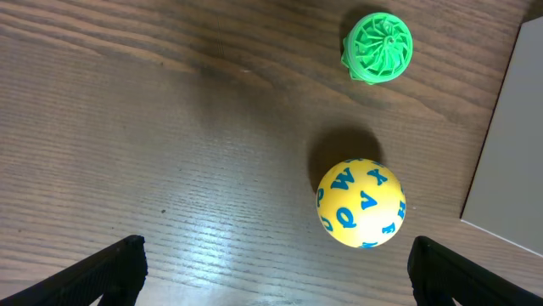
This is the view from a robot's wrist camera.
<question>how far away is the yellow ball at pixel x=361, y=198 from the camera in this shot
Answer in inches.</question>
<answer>7.1 in</answer>
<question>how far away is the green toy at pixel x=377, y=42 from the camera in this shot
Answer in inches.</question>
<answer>8.1 in</answer>
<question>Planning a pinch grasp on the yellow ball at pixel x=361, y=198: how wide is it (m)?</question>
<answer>0.061 m</answer>
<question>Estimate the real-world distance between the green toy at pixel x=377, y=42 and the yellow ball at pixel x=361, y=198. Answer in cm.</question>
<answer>11.7 cm</answer>
